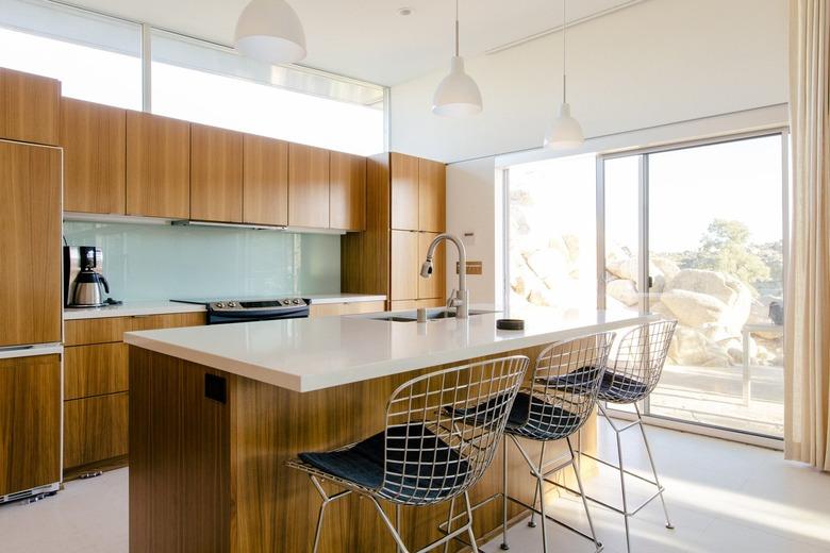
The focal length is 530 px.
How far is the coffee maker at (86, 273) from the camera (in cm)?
326.6
